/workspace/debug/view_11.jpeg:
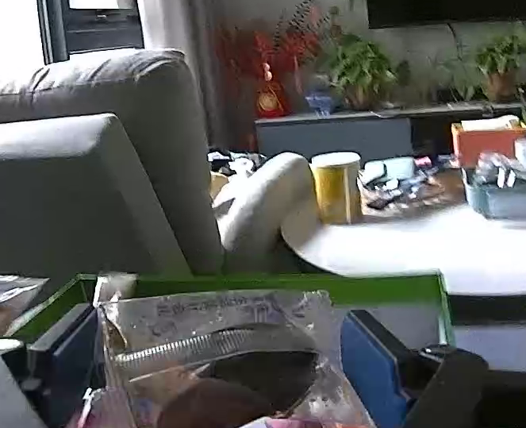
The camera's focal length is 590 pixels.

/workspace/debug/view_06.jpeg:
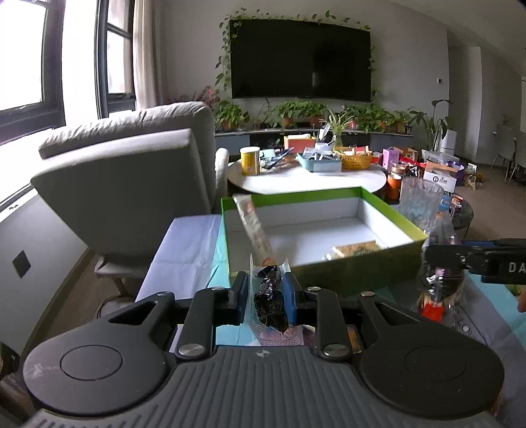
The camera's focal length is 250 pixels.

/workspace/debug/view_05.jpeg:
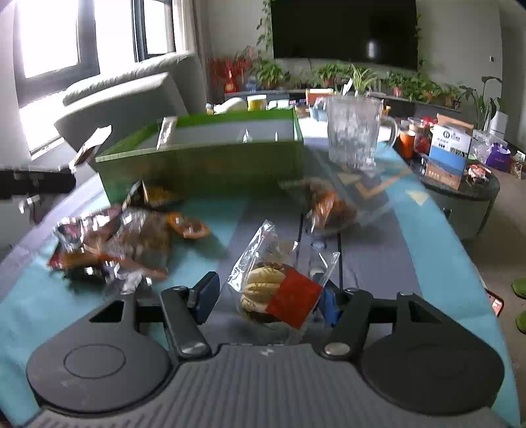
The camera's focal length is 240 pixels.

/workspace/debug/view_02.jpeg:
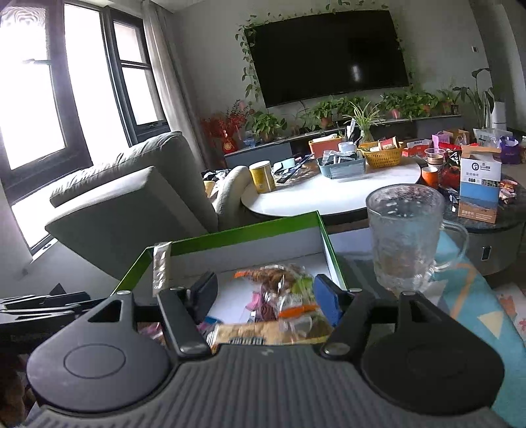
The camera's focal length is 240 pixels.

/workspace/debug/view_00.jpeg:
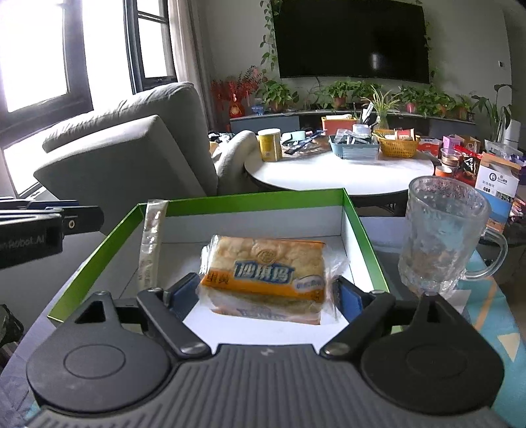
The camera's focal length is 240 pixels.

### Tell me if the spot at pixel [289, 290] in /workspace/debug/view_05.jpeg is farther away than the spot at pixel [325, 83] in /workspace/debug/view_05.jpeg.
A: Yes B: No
B

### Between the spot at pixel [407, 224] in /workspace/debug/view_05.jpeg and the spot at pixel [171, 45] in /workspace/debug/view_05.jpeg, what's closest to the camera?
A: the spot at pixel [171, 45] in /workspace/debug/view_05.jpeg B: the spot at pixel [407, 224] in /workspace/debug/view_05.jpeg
B

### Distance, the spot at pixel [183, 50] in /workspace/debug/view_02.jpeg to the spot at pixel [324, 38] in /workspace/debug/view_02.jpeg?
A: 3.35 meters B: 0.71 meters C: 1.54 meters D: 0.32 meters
C

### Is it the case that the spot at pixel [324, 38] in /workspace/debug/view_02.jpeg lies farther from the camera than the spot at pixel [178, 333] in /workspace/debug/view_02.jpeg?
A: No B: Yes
B

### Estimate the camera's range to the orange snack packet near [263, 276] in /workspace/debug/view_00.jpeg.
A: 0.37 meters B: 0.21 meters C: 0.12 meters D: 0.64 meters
C

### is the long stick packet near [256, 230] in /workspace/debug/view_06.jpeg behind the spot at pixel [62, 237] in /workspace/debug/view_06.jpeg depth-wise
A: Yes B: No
B

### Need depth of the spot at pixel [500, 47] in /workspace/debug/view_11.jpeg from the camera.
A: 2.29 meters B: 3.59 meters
A

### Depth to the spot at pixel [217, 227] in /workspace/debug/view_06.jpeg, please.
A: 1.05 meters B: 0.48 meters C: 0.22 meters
B

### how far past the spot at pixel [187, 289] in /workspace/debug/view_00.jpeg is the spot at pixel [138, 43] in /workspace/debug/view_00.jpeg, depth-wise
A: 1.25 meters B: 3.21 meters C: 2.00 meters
A

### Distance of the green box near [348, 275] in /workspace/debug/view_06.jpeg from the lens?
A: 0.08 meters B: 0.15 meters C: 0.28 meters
C

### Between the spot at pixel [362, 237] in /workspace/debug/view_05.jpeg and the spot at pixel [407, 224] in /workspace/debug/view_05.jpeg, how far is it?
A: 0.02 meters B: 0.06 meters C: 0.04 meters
B

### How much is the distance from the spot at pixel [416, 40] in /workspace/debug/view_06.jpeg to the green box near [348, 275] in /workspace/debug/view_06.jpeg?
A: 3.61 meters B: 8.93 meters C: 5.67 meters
A

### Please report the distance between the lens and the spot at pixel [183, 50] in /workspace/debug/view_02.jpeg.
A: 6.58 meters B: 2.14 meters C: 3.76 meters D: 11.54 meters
B

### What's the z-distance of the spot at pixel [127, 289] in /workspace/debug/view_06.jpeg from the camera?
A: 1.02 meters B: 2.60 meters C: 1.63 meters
A

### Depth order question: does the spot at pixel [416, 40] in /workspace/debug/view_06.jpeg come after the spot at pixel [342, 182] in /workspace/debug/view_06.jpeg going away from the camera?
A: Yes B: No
A

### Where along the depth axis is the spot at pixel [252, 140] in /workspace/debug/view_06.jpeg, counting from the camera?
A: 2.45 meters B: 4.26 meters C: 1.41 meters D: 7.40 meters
A

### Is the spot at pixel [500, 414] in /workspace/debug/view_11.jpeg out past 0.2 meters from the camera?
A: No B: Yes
A

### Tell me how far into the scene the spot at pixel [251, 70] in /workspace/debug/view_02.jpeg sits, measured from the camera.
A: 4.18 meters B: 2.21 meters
B

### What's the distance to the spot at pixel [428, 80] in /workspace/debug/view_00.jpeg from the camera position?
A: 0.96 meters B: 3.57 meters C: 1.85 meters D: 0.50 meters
C

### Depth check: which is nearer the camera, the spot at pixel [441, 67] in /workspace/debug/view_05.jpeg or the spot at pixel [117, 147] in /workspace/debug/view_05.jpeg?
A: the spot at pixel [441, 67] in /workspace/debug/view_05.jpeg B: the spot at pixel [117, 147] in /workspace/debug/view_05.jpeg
B

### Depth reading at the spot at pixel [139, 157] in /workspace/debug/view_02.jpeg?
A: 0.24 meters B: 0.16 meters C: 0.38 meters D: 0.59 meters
D

